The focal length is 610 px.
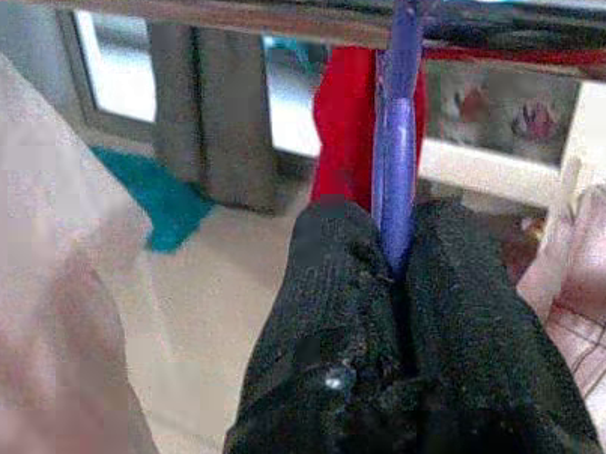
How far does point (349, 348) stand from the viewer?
6.2 centimetres

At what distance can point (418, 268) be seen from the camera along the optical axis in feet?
0.247

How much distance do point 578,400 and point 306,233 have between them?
3.8 cm

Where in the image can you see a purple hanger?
(411,59)

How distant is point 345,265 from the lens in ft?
0.237

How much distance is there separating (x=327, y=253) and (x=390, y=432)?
22 millimetres

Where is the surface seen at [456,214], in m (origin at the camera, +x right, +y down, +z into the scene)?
(0.022, -0.002, 0.085)

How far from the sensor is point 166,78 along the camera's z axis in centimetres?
122.9

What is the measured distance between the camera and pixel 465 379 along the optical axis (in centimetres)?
5.9

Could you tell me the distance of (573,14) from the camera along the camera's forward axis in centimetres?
10.0

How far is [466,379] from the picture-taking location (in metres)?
0.059

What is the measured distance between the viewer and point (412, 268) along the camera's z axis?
7.6cm

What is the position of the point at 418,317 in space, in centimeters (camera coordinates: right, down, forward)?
(1.3, 1.0, 6.9)
